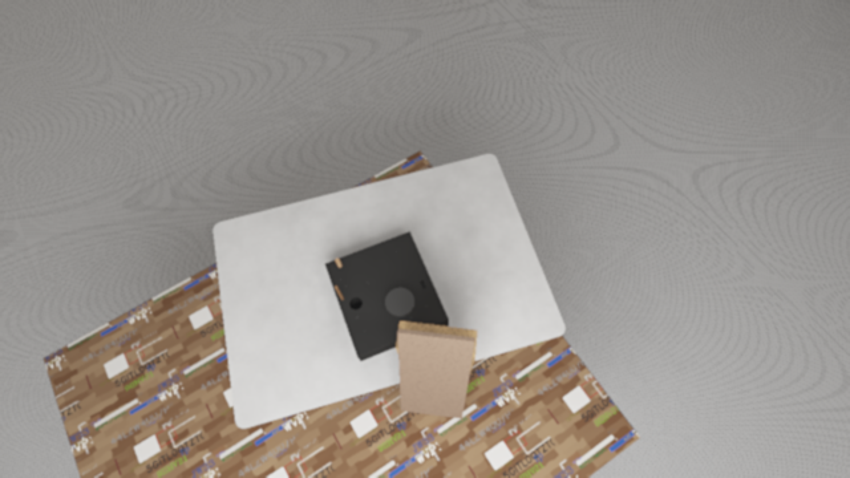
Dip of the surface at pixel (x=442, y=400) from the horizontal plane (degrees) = 71
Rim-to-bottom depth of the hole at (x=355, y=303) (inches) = 1.1
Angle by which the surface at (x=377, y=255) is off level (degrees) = 0
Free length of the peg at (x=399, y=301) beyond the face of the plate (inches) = 0.4
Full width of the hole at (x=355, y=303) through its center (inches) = 0.9
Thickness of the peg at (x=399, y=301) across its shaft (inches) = 2.1
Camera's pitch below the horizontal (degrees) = 66
